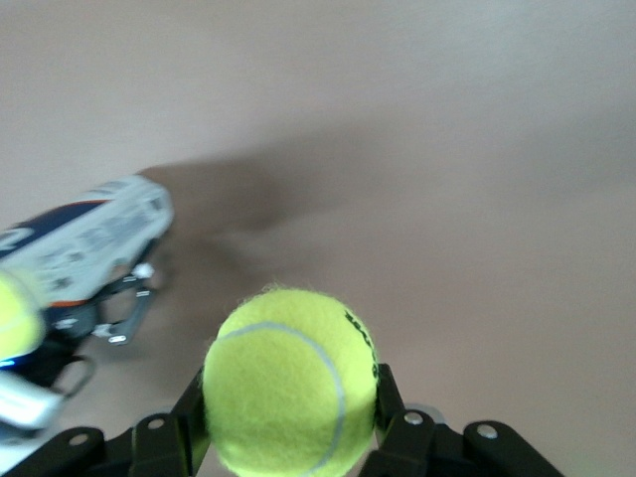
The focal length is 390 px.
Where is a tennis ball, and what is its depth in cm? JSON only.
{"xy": [290, 368], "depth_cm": 12.0}
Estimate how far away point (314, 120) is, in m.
0.36
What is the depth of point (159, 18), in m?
0.35
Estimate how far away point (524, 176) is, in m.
0.35
